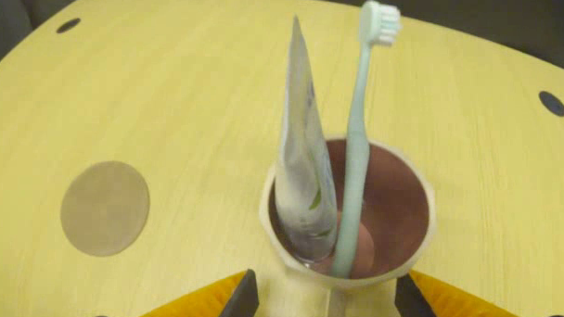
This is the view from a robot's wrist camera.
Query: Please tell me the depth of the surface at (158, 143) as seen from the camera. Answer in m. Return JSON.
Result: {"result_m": 0.245}
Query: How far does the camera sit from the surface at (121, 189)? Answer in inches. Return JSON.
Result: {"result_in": 8.6}
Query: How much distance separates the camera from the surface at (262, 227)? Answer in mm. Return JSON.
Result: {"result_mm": 204}
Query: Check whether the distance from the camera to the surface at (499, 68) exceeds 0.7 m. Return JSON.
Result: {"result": false}
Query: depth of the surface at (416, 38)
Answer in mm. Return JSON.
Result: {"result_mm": 348}
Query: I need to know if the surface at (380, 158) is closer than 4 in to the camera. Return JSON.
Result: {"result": false}
